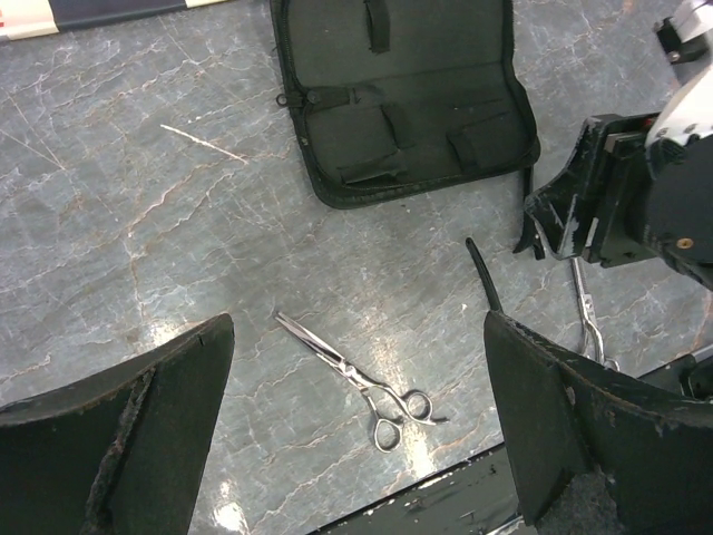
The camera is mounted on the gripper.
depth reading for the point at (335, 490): 34.2 cm.
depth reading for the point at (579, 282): 41.2 cm.
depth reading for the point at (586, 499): 8.1 cm.
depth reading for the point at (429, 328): 37.3 cm.
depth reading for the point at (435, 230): 38.2 cm.
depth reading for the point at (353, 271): 36.0 cm.
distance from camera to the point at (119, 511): 8.0 cm.
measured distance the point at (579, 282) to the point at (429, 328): 15.8 cm.
